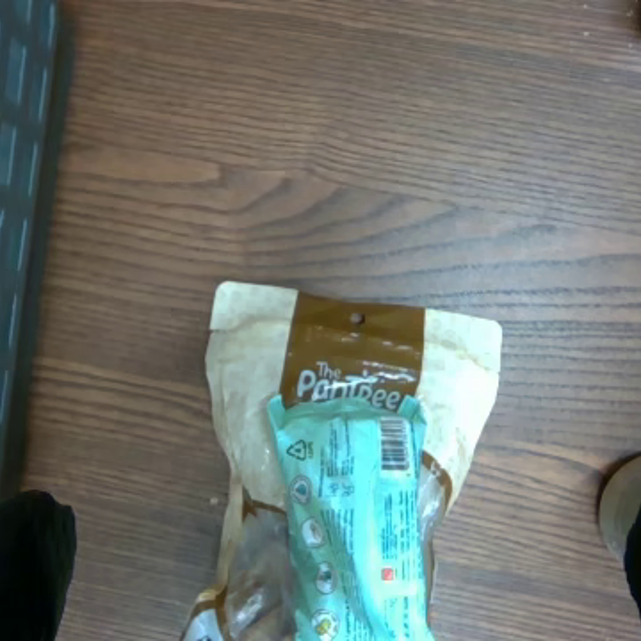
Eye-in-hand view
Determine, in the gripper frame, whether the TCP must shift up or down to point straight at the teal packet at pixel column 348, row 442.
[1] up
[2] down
[2]
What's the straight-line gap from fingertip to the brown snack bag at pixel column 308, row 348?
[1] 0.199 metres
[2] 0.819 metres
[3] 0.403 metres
[1]
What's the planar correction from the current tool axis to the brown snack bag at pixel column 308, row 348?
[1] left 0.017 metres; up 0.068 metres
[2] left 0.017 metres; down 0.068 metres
[2]
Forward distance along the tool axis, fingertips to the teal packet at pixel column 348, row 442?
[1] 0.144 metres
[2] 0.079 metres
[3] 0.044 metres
[1]
